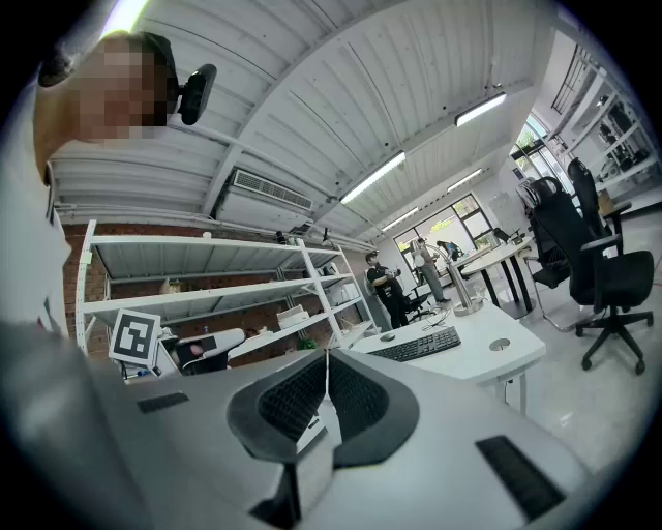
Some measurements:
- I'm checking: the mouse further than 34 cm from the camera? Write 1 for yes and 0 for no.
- 1
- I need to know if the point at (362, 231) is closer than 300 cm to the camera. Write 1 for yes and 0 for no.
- 0
